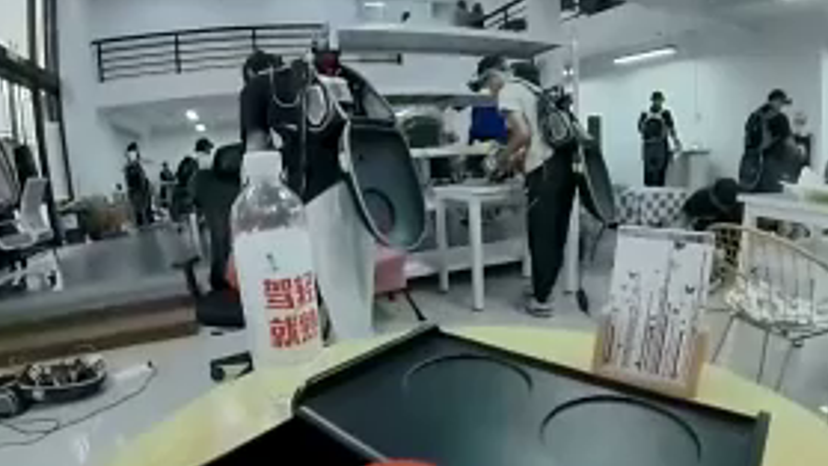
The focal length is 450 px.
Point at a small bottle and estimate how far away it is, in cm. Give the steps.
Location: (271, 221)
Opposite edges: (260, 154), (286, 366)
Size in pixels = sqrt((286 - 260)**2 + (366 - 154)**2) = 214 px
Actual size ~ 17.4 cm
Distance = focal length * actual size / size in pixels = 450 * 17.4 / 214 = 36.6 cm
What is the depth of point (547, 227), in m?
2.50
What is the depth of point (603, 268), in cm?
348.7
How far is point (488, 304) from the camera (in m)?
2.83
